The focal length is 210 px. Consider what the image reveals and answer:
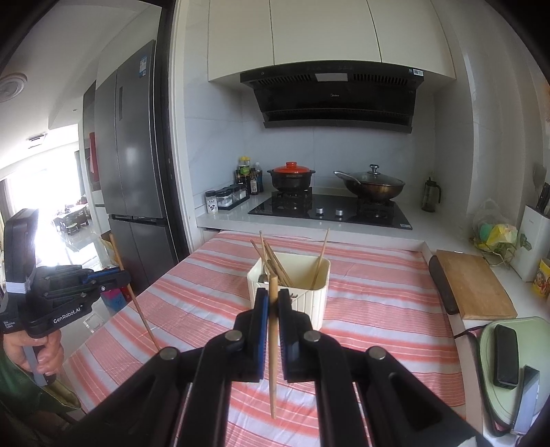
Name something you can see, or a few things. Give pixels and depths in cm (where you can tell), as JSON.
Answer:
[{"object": "cutting board", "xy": [474, 285]}, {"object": "fridge", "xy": [137, 165], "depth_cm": 95.7}, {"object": "cream utensil holder", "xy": [309, 299], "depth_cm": 38.1}, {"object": "phone", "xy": [505, 354]}]

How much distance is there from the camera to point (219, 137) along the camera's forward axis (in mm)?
1094

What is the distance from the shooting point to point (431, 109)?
2.666 feet

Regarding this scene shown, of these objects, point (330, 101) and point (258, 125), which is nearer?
point (330, 101)

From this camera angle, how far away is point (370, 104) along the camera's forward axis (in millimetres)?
856

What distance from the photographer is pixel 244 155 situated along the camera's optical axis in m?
1.377

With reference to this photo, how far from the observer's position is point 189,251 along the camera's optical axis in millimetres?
1032

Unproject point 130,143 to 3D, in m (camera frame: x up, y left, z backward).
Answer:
(0.540, 0.803, -0.920)

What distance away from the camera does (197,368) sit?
0.066 metres

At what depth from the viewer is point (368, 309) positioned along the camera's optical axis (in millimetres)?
458

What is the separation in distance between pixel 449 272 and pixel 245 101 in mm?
1468

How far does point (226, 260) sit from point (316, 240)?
35.2 centimetres

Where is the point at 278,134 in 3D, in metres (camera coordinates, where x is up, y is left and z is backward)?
(0.664, -0.048, -1.251)

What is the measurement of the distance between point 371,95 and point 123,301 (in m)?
2.340

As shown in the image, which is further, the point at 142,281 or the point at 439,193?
the point at 142,281

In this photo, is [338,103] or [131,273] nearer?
[338,103]

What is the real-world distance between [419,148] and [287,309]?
1350 mm

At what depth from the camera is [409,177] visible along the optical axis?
1048mm
